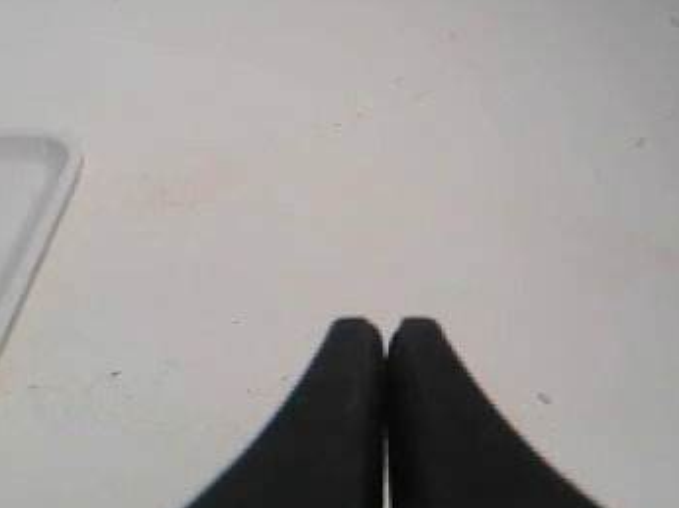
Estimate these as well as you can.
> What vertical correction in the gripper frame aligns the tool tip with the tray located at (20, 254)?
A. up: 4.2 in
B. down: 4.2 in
B. down: 4.2 in
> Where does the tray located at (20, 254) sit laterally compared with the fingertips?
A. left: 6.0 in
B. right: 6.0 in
A. left: 6.0 in
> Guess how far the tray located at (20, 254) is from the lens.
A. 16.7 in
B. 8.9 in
A. 16.7 in
